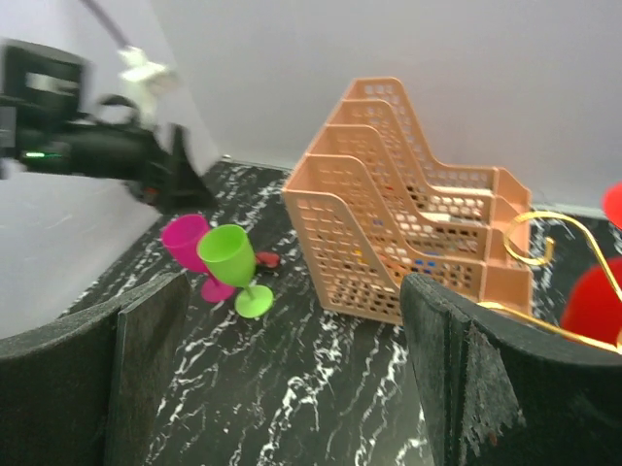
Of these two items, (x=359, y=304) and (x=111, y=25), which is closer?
(x=359, y=304)

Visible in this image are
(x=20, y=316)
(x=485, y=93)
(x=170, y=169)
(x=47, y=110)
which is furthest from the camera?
(x=20, y=316)

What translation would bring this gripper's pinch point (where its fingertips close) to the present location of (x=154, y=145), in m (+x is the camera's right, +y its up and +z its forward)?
(-0.162, 0.116, 0.261)

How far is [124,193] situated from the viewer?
0.94m

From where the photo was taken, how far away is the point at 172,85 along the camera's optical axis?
421 millimetres

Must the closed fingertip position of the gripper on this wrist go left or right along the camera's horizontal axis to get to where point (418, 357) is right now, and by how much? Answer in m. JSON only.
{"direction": "right", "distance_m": 0.044}

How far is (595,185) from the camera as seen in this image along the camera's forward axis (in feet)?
2.27

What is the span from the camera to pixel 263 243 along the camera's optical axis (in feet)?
2.76

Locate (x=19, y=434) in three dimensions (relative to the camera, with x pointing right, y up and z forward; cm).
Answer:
(-4.9, -3.4, 6.4)

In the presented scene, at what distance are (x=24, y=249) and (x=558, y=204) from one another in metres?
1.08

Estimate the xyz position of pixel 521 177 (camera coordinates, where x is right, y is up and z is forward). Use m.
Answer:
(0.413, 0.117, 0.748)

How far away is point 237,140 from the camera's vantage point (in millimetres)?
1085

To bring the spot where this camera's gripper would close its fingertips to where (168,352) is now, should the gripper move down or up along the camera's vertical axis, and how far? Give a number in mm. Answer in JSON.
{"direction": "down", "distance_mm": 24}

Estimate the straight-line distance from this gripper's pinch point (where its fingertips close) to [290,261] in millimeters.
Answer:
636

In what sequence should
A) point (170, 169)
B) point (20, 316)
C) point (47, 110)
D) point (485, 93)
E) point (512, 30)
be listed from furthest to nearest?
point (20, 316) → point (485, 93) → point (512, 30) → point (170, 169) → point (47, 110)

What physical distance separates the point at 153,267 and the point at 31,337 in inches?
33.19

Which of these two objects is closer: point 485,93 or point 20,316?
point 485,93

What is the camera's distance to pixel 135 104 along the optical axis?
0.40 metres

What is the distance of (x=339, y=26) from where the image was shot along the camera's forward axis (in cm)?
72.1

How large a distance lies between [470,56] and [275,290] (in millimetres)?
543

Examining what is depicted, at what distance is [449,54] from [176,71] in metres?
0.69

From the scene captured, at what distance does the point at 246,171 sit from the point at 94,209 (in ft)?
1.27

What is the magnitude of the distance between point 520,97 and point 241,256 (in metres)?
0.54

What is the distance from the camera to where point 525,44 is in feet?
1.95

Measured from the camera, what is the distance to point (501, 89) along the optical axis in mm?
659

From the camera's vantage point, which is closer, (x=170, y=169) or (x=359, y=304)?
(x=170, y=169)

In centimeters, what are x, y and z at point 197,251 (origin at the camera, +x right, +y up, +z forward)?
(-18.2, -2.4, 61.1)
